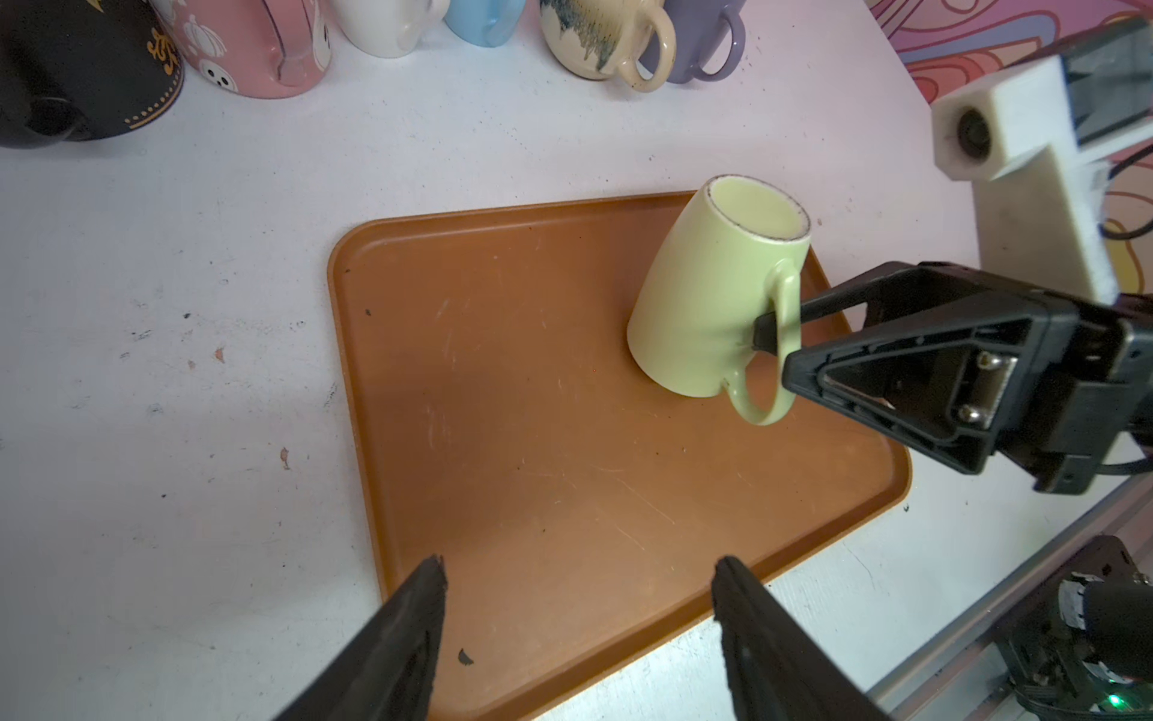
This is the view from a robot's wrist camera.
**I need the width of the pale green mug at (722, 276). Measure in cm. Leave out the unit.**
8.4

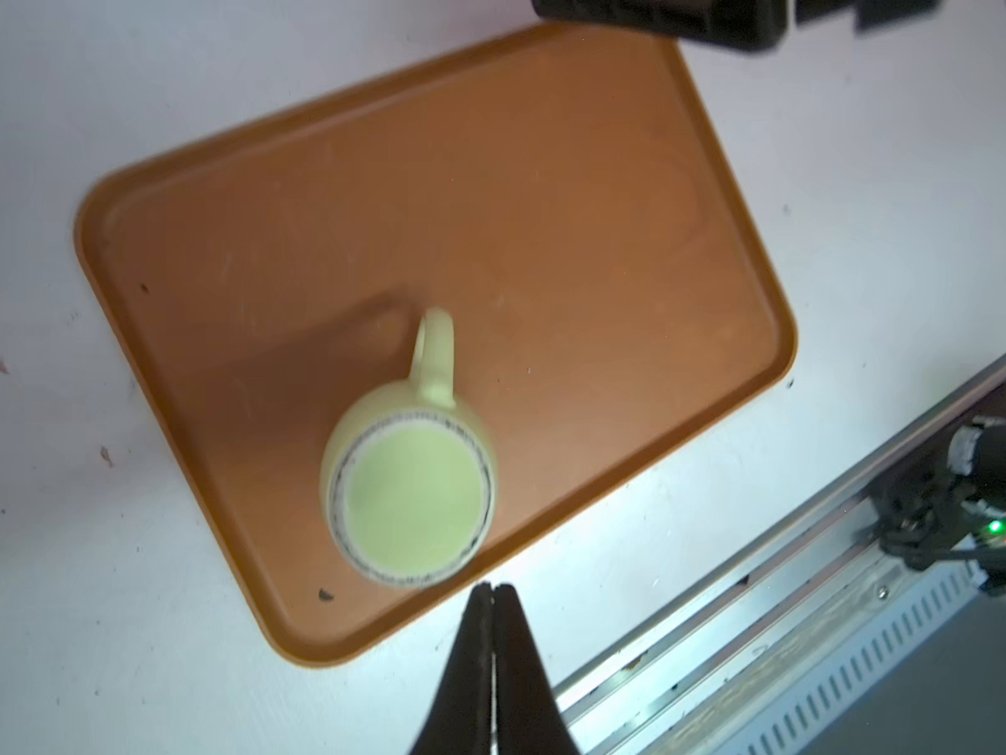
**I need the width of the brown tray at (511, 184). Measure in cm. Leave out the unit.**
27.2

